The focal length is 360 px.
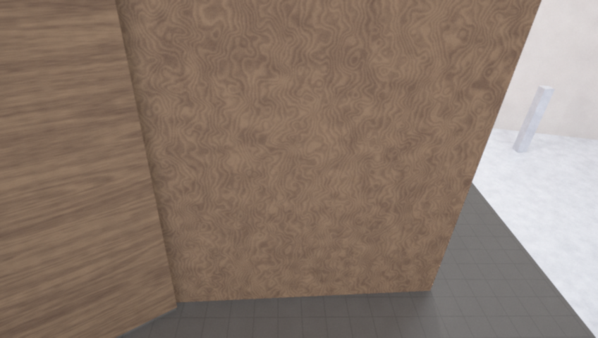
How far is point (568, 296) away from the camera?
5.283ft

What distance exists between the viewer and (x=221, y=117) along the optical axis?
28.2 centimetres

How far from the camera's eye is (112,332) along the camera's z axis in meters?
0.35

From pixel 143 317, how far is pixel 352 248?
8.91 inches

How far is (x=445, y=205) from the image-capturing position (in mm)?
357

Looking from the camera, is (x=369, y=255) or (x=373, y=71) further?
(x=369, y=255)

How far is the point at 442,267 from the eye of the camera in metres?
0.46

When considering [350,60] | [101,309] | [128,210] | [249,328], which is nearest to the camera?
[350,60]

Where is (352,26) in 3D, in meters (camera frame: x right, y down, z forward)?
(0.039, -0.102, 0.255)

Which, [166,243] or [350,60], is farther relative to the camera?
[166,243]

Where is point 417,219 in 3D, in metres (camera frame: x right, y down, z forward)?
(0.120, 0.051, 0.363)

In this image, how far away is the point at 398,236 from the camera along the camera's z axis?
1.227 feet

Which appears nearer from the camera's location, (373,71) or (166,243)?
(373,71)

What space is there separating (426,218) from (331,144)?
13.8 cm

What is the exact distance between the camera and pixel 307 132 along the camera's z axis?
297 mm

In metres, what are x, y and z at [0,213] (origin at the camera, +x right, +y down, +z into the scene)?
(-0.202, 0.030, 0.241)

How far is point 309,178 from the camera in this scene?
32.3cm

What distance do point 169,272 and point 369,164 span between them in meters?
0.22

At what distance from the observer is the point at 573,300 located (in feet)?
5.22

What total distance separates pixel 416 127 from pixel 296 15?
0.14 meters

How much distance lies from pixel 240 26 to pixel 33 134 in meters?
0.15

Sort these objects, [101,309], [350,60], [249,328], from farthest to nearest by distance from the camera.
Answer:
1. [249,328]
2. [101,309]
3. [350,60]

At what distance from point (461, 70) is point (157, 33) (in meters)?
0.23
